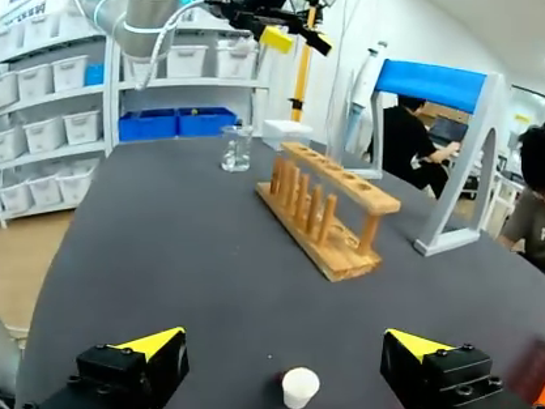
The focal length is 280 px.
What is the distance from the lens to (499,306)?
0.231 metres

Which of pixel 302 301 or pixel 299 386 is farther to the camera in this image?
pixel 302 301

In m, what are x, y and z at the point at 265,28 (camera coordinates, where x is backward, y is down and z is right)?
(-0.295, -0.222, -0.011)

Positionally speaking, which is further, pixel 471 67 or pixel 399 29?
pixel 471 67

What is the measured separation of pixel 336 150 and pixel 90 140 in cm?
190.9

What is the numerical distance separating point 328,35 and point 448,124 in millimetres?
1447

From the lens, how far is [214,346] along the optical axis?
0.185 metres

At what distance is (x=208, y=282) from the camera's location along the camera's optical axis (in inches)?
9.87

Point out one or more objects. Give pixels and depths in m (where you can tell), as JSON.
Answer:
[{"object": "stopper", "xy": [301, 387], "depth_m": 0.134}, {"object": "beaker", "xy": [237, 147]}]

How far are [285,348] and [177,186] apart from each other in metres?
0.354

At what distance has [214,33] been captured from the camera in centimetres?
191.0

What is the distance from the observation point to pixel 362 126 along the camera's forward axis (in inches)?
107.80

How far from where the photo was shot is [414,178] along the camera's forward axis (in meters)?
1.723

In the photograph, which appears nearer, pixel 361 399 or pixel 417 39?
pixel 361 399

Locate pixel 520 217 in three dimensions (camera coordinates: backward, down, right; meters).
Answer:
(-0.756, 0.015, 0.970)

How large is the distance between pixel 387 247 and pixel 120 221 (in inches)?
14.20

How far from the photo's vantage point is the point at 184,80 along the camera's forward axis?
1.711 meters

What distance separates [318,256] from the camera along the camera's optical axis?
0.941 ft
